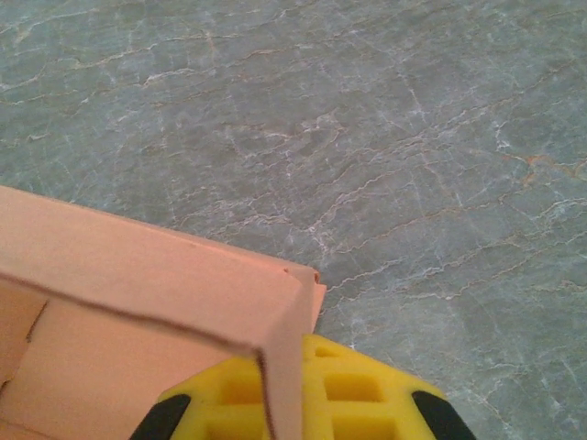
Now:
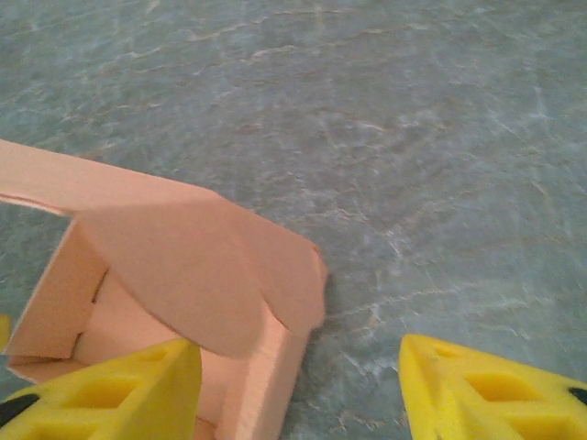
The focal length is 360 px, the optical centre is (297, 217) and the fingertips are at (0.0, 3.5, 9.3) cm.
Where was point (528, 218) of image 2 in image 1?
[427, 195]
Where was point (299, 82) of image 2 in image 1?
[200, 101]
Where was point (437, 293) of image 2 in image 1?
[365, 276]
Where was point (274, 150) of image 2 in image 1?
[183, 168]
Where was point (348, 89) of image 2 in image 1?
[249, 103]
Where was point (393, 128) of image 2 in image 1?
[298, 134]
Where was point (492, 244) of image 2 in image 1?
[403, 222]
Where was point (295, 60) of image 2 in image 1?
[193, 81]
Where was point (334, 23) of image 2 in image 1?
[225, 46]
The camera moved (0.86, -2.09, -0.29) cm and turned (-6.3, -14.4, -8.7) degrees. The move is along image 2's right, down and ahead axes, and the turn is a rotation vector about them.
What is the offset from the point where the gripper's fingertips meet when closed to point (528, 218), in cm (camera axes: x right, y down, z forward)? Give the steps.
In image 1: (427, 195)
Lens distortion: small
Corrected for the turn = (427, 195) rotated by (6.3, 14.4, 8.7) degrees = (550, 180)
Parallax in y = 180 - 218 = -38 px
Pixels from centre = 180 - 217 = -37 px
Depth = (focal length * move down - pixels from centre * move ahead) / parallax = (360 * (-2.09) - (-37) * (-0.29)) / (-38) = (-752.4 - 10.73) / (-38) = -763.13 / (-38) = 20.1 cm
Right of the camera ~ 13.1 cm
Down from the camera ~ 0.1 cm
Offset = (right, down, depth) - fingertips = (13.1, 0.1, 20.1) - (0.0, 3.5, 9.3) = (13.1, -3.4, 10.8) cm
Between the fingers? no
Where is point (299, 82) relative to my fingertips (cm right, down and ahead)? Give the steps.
In image 1: (200, 101)
Lens distortion: small
Corrected for the turn = (200, 101) rotated by (6.3, 14.4, 8.7) degrees = (312, 53)
Parallax in y = 53 - 82 = -29 px
Pixels from centre = 53 - 217 = -164 px
Depth = (focal length * move down - pixels from centre * move ahead) / parallax = (360 * (-2.09) - (-164) * (-0.29)) / (-29) = (-752.4 - 47.56) / (-29) = -799.96 / (-29) = 27.6 cm
Right of the camera = (x - centre x) * depth / focal length = (299 - 297) * 27.6 / 360 = 0.2 cm
Down from the camera = (y - centre y) * depth / focal length = (82 - 217) * 27.6 / 360 = -10.3 cm
Offset = (right, down, depth) - fingertips = (0.2, -10.3, 27.6) - (0.0, 3.5, 9.3) = (0.2, -13.8, 18.3) cm
Between the fingers? no
